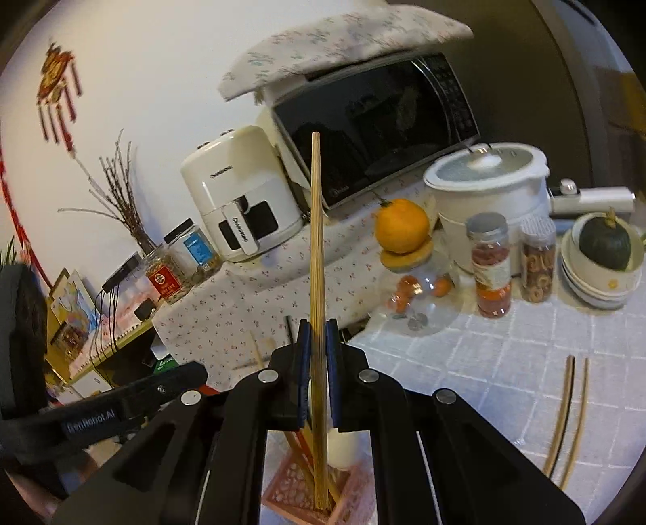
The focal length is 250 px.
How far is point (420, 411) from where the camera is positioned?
0.062m

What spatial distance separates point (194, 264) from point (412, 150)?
59.2 cm

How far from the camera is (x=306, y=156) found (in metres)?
0.446

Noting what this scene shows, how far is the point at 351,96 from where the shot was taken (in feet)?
1.331

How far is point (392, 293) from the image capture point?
0.410 metres

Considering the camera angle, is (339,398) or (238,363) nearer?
(339,398)

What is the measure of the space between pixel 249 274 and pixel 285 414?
526 mm

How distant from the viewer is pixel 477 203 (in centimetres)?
28.8

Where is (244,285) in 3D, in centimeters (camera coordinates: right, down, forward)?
(-18.0, 4.3, 58.2)

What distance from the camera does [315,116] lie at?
0.414m

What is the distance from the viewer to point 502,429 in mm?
172

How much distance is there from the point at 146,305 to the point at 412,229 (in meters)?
0.767

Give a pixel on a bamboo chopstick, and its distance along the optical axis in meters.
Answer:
(317, 242), 0.138 meters

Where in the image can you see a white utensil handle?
(343, 446)

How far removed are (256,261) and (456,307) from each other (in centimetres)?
43.5

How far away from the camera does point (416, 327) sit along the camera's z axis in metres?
0.374

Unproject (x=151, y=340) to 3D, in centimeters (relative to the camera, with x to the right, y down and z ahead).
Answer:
(-63.1, 27.5, 75.6)

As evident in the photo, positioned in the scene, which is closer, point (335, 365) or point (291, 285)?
point (335, 365)

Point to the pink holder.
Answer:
(283, 491)

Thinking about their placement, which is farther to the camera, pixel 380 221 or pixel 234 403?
pixel 380 221
